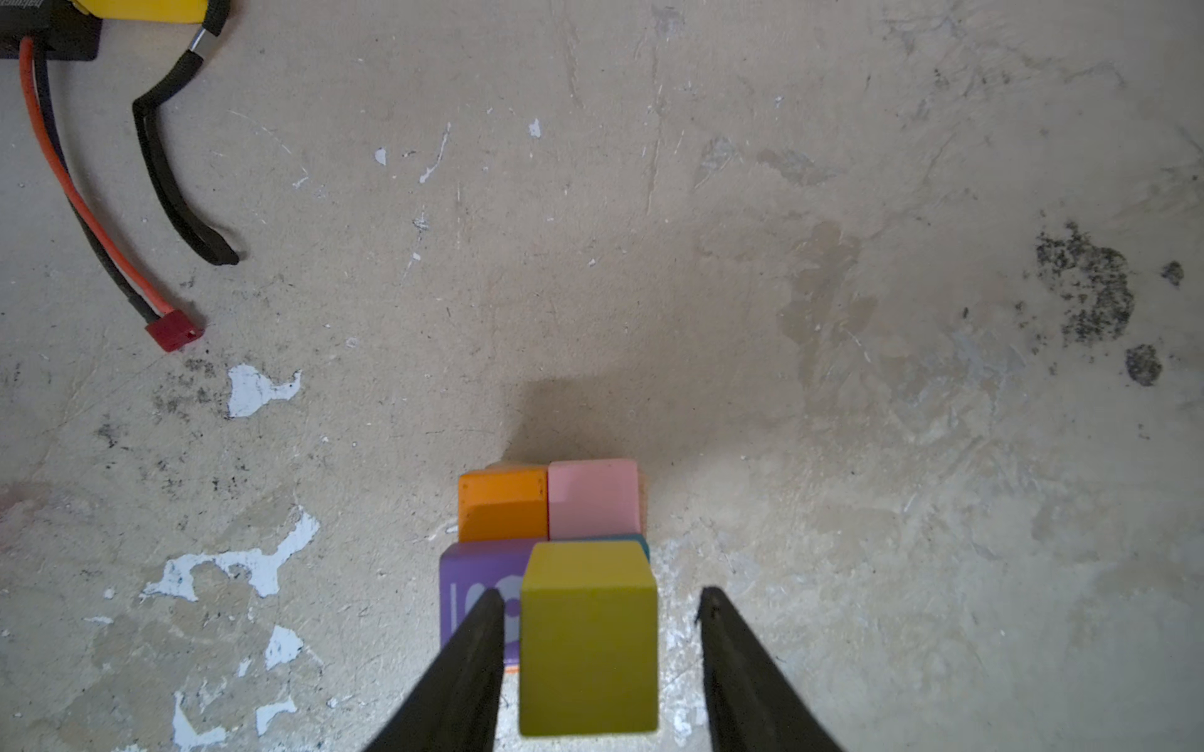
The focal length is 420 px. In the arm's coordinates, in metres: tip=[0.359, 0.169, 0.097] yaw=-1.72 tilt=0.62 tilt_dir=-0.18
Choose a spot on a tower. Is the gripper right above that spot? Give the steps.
Tower: at (587, 619)
Going straight down, the gripper lands at: (595, 615)
Offset right in the picture: about -0.002 m
Offset up in the picture: about 0.004 m
Picture right, in the arm's axes = (cos(yaw), sin(yaw)) = (cos(-1.72), sin(-1.72)) = (-0.149, -0.989)
Picture up, in the arm's axes = (-sin(yaw), cos(yaw)) = (0.989, -0.149)
Move = offset right * picture right + offset up * picture up = -0.002 * (-0.149, -0.989) + 0.004 * (0.989, -0.149) = (0.004, 0.001) m
Target = tip + move = (0.359, 0.169) + (0.004, 0.001) = (0.363, 0.170) m
Length of the move = sqrt(0.004^2 + 0.001^2) = 0.004 m
Lined up (within 0.02 m)? 0.004 < 0.02, so yes
